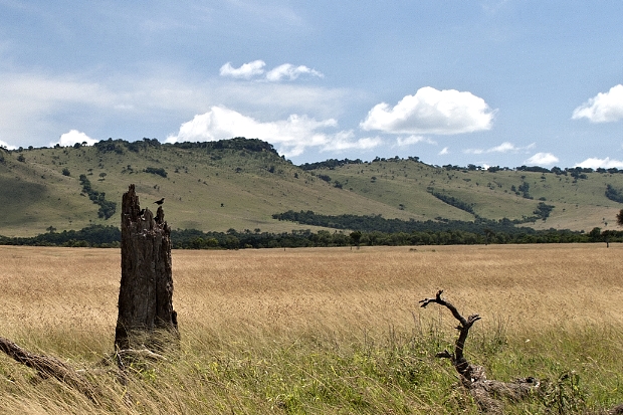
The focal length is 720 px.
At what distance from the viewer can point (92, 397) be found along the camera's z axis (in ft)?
21.3

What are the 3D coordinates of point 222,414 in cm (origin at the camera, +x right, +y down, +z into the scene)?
(-76, 172, 588)

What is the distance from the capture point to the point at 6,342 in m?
6.93

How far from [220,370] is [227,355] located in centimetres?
129

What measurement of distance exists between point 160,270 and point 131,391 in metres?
3.29

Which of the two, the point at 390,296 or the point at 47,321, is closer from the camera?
the point at 47,321

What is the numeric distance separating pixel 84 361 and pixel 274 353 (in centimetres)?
289

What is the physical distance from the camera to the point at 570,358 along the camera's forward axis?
452 inches

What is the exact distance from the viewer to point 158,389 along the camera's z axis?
6.53m

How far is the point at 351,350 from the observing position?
10.8 m

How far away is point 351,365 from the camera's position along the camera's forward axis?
29.6 ft

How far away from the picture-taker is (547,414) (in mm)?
7102

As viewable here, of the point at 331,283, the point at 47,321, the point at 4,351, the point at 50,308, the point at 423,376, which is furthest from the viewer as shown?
the point at 331,283

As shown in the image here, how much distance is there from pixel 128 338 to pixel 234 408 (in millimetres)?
3441

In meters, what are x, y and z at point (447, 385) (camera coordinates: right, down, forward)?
(1.37, 1.93, 8.18)

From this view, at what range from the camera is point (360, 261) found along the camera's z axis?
4583 centimetres

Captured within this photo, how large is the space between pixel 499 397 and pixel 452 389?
469 mm

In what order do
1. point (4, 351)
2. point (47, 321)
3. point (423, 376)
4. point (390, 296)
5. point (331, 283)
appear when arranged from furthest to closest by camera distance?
1. point (331, 283)
2. point (390, 296)
3. point (47, 321)
4. point (423, 376)
5. point (4, 351)

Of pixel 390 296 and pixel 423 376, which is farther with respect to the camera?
pixel 390 296

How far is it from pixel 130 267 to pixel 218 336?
330 cm

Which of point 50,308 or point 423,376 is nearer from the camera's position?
point 423,376

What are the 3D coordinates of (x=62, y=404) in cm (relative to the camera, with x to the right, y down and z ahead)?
(-219, 175, 600)

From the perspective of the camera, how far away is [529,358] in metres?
11.0
